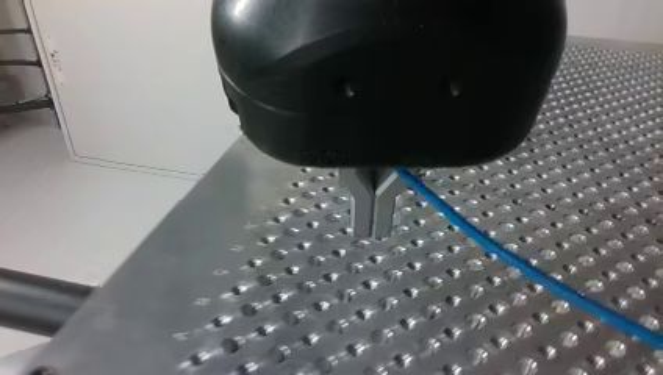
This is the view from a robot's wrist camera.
For this image, determine the depth of the surface at (293, 307). No need to be exact.

The surface at (293, 307) is at a depth of 9 inches.

Tell me how far into the scene the surface at (366, 271) sits, measured from the camera. No need to be exact.

Looking through the camera, the surface at (366, 271) is about 9 inches away.

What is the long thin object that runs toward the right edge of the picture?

A blue cable

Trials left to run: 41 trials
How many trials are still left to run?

41 trials

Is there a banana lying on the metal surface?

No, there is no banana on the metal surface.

How far into the scene is the perforated table seen at (471, 328), counting from the camera? No need to be exact.

The estimated depth of the perforated table seen at (471, 328) from the camera is 8 inches.

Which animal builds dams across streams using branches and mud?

The beaver

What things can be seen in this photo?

A black rounded gripper body with grey fingers, a blue cable, a metal surface full of holes, a white panel and some dark bars are in view.

